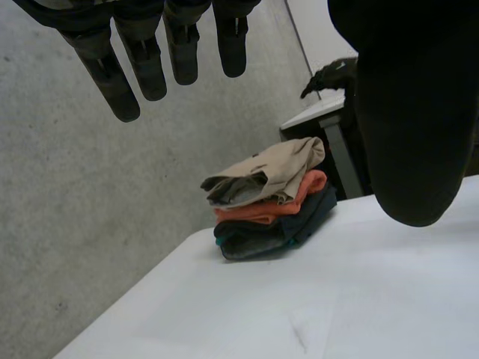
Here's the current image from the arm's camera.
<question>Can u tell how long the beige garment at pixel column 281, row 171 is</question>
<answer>approx. 27.8 centimeters</answer>
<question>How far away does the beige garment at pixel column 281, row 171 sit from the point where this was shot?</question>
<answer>approx. 52.8 centimeters</answer>
